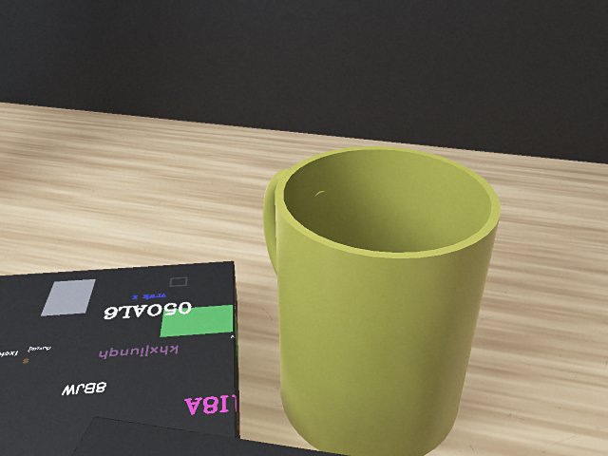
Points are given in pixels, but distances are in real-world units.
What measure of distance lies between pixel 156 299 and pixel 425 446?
134mm

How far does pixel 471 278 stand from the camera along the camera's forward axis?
190 millimetres

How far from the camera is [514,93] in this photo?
0.438 m

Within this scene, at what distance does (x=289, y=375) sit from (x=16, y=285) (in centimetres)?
14.4

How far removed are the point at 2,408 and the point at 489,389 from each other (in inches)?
7.90

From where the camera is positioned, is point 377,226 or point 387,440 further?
point 377,226

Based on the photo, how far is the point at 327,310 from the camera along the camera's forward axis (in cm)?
19.3

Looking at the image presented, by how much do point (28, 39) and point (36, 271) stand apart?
0.910 ft

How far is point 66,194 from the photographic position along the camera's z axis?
1.341 ft

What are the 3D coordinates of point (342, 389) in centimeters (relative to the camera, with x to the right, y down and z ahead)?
(1.4, 5.8, 20.9)

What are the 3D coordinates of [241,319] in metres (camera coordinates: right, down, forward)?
(-0.032, 0.047, 0.300)

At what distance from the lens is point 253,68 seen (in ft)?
1.567

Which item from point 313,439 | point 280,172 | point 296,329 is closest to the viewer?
point 296,329

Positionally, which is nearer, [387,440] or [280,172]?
[387,440]

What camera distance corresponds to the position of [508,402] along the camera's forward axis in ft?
0.837

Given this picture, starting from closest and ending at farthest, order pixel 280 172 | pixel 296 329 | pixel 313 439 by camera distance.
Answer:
pixel 296 329 < pixel 313 439 < pixel 280 172

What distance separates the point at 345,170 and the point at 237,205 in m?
0.168

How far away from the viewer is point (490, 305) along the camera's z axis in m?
0.309

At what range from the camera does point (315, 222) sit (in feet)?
0.805

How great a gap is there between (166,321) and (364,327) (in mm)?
105

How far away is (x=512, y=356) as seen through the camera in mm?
278

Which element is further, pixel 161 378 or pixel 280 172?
pixel 280 172

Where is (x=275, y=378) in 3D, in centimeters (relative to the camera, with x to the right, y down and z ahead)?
(-1.3, 6.9, 26.6)
